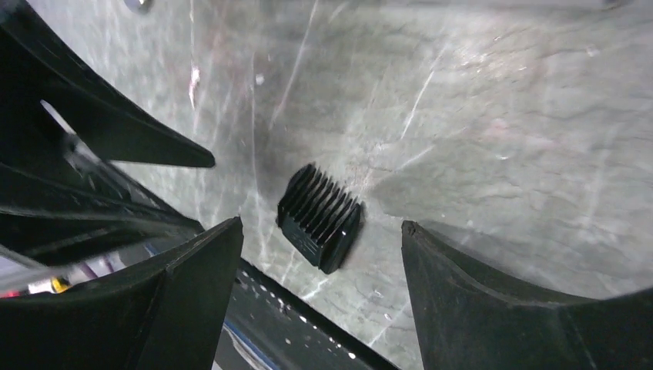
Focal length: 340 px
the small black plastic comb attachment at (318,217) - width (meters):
0.050
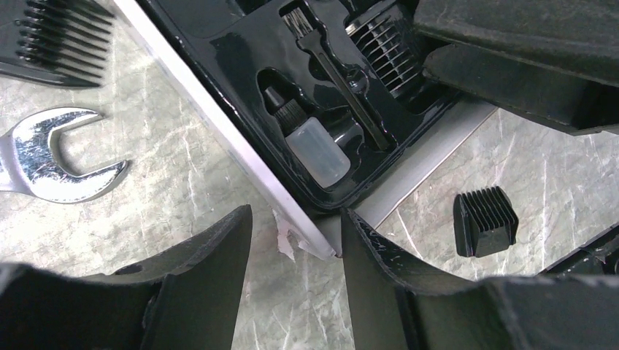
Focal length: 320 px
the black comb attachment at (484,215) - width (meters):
0.047
